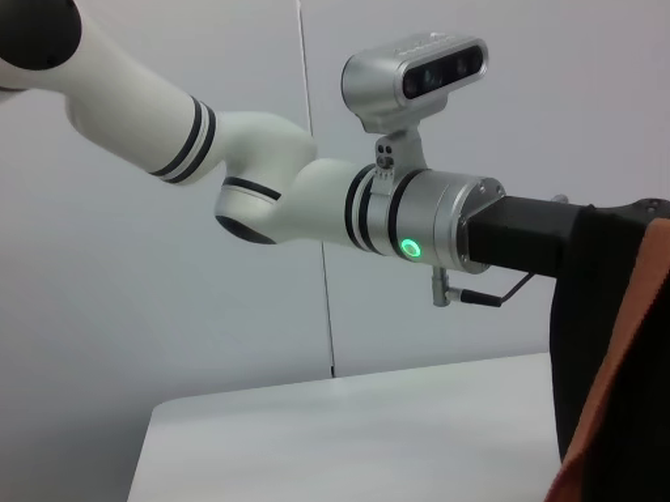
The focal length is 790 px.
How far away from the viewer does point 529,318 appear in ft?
2.826

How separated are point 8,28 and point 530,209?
0.289 meters

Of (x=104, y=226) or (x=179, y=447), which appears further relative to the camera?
(x=104, y=226)

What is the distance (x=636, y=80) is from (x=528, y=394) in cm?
34.8

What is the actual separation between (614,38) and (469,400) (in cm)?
39.9

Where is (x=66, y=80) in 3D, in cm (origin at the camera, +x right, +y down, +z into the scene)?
(-14.9, -9.5, 44.0)

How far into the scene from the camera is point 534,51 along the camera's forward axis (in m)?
0.811

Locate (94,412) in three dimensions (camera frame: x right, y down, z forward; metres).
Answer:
(-0.245, 0.165, 0.807)

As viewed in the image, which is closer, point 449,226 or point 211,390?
point 449,226

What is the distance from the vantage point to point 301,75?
773 millimetres

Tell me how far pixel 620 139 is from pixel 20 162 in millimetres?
607

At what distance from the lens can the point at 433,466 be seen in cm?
59.7

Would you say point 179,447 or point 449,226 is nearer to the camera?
point 449,226

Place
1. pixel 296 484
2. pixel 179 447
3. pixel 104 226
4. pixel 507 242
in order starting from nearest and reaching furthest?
pixel 507 242, pixel 296 484, pixel 179 447, pixel 104 226

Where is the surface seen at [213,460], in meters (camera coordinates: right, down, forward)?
(-0.098, 0.170, 0.639)

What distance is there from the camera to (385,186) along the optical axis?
0.483 meters

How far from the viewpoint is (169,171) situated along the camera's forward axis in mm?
512

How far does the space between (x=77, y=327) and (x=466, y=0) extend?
1.655 ft

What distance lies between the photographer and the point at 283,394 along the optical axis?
80.6cm

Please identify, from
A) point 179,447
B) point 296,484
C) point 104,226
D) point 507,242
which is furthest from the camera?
point 104,226

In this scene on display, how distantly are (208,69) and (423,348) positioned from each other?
1.186 ft

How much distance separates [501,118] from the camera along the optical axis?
817mm

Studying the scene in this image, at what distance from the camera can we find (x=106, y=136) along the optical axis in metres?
0.480
